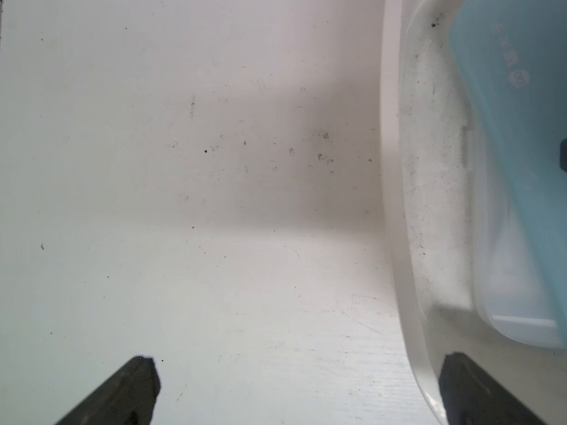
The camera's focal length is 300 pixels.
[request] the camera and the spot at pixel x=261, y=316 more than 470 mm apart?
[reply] Nope.
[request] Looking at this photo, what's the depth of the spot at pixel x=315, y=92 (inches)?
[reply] It's roughly 9 in from the lens.
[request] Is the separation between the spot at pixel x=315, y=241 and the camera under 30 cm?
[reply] Yep.
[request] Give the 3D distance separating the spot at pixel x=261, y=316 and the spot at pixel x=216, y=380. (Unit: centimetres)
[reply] That's roughly 6 cm.
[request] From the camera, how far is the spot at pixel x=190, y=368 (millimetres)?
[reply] Roughly 235 mm.
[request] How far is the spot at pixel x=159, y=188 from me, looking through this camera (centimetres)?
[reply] The spot at pixel x=159, y=188 sits about 24 cm away.
